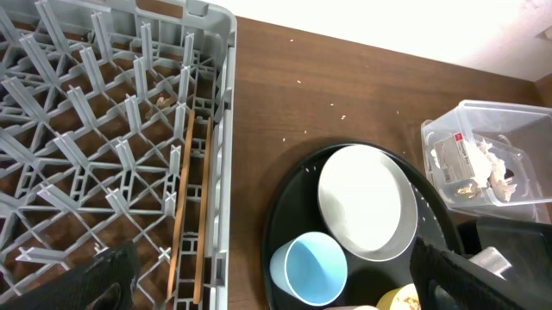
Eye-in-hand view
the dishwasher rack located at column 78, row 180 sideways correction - 0.23 m to the left
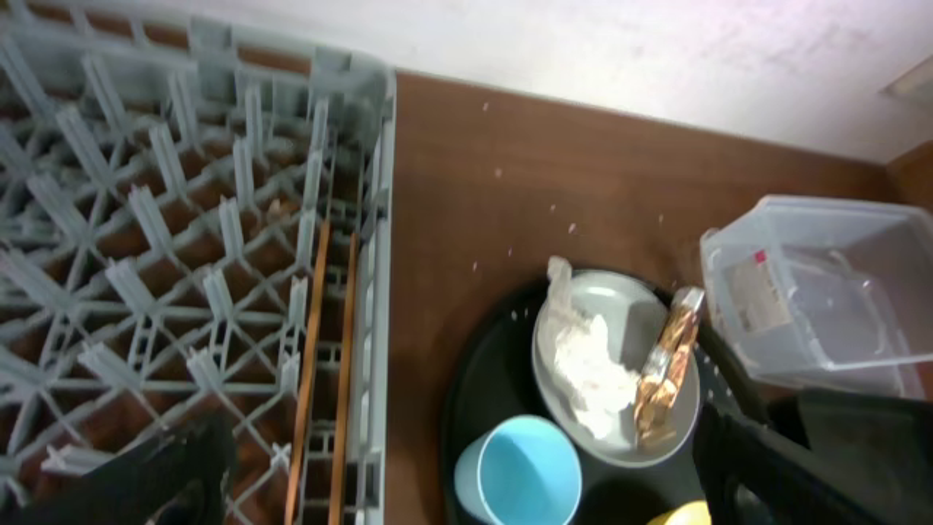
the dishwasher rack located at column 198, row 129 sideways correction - 0.24 m to the left
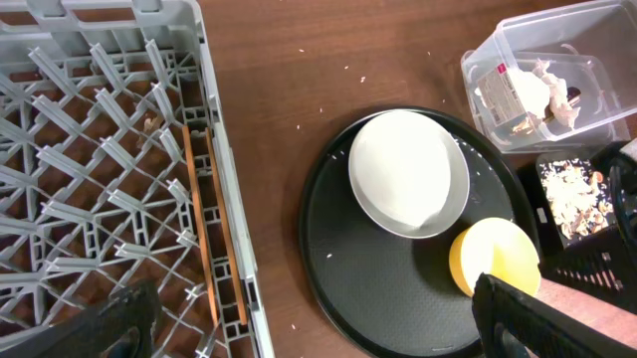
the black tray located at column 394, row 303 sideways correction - 0.10 m to the right
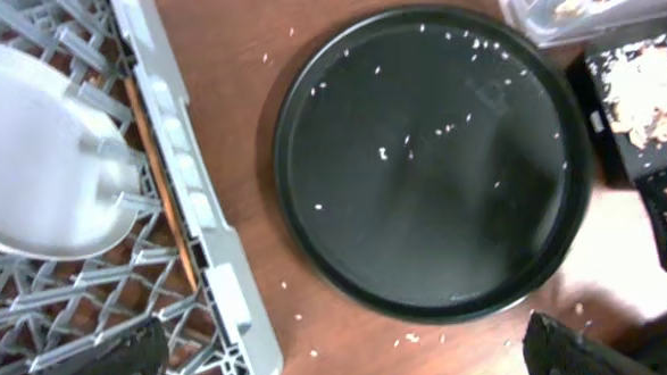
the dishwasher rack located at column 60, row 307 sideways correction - 0.30 m to the left
